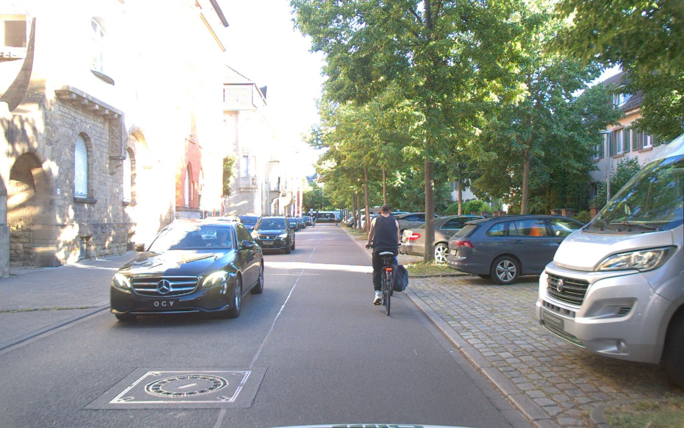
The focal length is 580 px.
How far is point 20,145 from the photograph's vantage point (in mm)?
14694

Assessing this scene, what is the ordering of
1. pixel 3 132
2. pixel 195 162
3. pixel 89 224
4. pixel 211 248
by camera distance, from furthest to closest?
pixel 195 162
pixel 89 224
pixel 3 132
pixel 211 248

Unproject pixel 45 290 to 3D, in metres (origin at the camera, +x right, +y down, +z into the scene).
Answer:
(-6.33, 1.59, 12.03)

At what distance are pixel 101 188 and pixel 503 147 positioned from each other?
16.2 metres

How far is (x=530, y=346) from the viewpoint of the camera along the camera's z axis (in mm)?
6595

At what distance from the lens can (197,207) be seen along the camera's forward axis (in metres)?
32.9

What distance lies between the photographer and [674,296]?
467 cm

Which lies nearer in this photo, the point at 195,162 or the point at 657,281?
the point at 657,281

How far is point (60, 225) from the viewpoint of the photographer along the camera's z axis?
16.9m

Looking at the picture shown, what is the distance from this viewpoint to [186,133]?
3089 centimetres

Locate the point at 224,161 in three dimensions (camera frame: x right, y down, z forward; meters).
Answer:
(-10.32, -3.97, 48.34)

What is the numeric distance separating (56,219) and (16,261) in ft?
5.11

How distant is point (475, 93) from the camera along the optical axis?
17.5 m

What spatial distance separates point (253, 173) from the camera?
5908 cm

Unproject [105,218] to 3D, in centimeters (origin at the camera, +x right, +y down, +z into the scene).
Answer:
(-851, 27, 2022)

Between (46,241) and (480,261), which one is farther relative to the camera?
(46,241)

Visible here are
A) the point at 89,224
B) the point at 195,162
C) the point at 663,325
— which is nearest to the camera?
the point at 663,325

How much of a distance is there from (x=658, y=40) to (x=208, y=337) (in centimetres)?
586

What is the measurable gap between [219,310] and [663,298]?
19.9 ft

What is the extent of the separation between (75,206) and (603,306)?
16770mm

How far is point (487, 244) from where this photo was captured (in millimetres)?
12679

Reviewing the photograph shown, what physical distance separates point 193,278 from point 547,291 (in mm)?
5028

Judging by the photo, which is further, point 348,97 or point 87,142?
point 87,142
